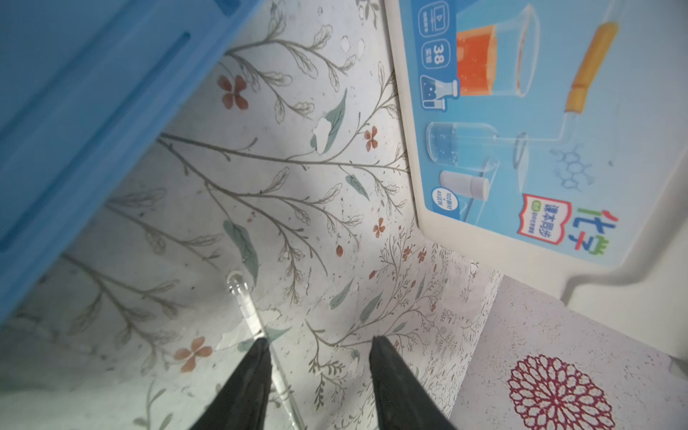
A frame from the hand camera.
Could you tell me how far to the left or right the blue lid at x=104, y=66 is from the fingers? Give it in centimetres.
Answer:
left 5.6cm
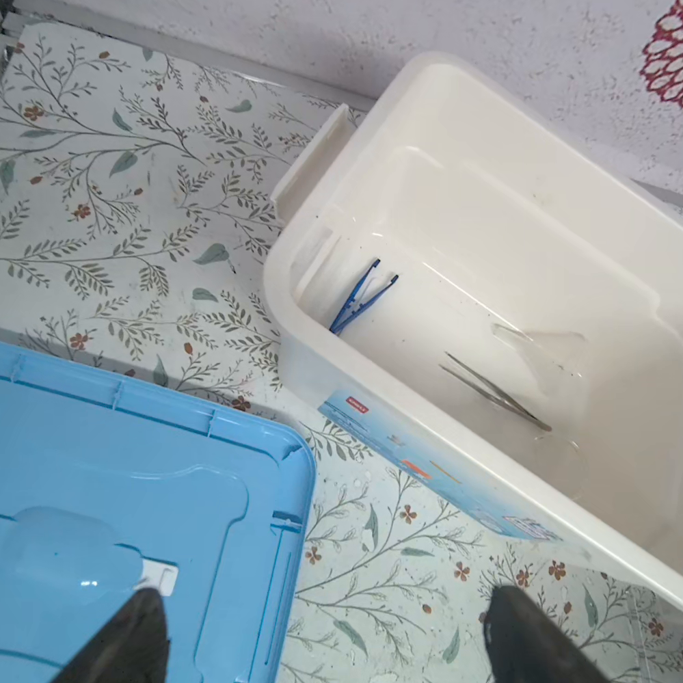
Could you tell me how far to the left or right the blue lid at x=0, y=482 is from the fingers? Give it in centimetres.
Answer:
left 23.2cm
